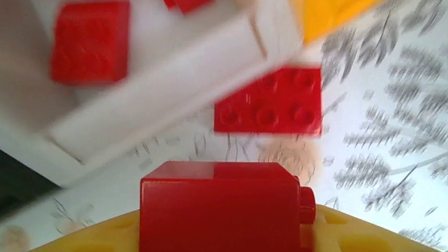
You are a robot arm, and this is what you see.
### Would the small red studded plastic brick at (x=219, y=224) lead if the loose red brick at (x=270, y=101) and the small red studded plastic brick at (x=219, y=224) got reeled in toward the camera together?
Yes

### To make the loose red brick at (x=270, y=101) as far from the camera as the small red studded plastic brick at (x=219, y=224), which way would the loose red brick at (x=270, y=101) need to move, away from the camera or toward the camera?
Toward the camera

